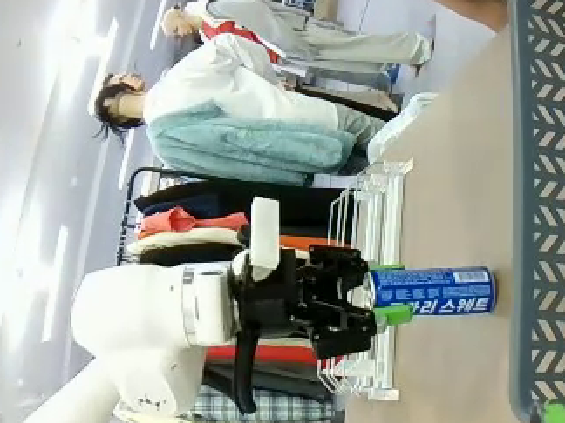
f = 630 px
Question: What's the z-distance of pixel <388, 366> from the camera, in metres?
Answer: ~1.00 m

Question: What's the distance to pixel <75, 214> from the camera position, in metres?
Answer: ~4.93 m

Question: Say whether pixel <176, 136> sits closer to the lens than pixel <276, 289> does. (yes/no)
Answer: no

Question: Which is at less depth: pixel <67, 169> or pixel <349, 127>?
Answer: pixel <349, 127>

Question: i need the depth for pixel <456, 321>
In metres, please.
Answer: ~0.77 m

